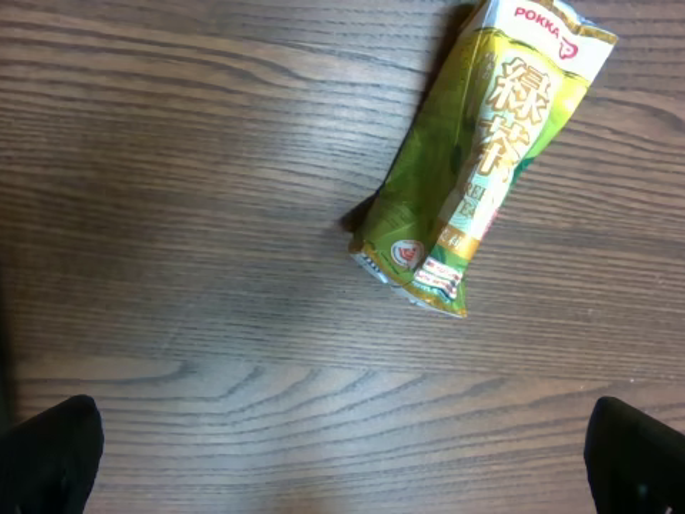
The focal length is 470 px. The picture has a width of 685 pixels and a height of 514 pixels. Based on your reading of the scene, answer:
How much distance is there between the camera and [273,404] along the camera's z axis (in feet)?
0.85

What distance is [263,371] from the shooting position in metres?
0.25

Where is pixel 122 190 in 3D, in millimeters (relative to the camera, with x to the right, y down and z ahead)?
(-105, -32, 219)

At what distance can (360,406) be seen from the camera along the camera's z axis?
0.878 feet

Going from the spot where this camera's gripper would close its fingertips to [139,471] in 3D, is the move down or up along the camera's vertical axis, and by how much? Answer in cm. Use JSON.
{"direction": "down", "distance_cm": 9.0}

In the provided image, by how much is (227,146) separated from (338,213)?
0.205ft

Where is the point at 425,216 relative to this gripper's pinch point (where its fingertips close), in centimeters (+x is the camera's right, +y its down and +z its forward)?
(3.6, -5.1, 9.5)

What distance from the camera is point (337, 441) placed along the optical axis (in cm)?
27.2

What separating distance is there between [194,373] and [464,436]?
6.47 inches

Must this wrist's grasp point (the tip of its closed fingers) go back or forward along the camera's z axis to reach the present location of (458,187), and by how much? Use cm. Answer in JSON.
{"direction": "forward", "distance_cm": 8.3}

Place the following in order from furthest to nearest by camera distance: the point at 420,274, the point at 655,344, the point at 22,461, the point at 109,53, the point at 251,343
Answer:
the point at 655,344, the point at 251,343, the point at 109,53, the point at 420,274, the point at 22,461

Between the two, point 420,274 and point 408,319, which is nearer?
point 420,274

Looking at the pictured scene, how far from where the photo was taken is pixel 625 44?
227 mm

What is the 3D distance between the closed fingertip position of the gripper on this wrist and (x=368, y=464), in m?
0.21

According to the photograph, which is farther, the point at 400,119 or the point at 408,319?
the point at 408,319

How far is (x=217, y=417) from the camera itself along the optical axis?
25.9 centimetres

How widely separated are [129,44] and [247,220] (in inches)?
3.66

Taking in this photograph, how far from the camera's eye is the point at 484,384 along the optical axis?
0.27 meters

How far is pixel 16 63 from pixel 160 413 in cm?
18.5

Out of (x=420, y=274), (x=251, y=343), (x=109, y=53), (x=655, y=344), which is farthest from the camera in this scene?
(x=655, y=344)

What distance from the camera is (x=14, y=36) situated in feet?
0.64

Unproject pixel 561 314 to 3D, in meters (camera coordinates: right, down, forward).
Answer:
(0.125, 0.033, 0.266)

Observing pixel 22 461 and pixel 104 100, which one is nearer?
pixel 22 461

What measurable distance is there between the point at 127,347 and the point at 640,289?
0.942ft

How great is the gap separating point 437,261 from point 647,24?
0.549 feet

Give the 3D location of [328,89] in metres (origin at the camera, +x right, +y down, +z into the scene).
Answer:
(-0.006, -0.078, 0.217)

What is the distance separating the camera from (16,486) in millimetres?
70
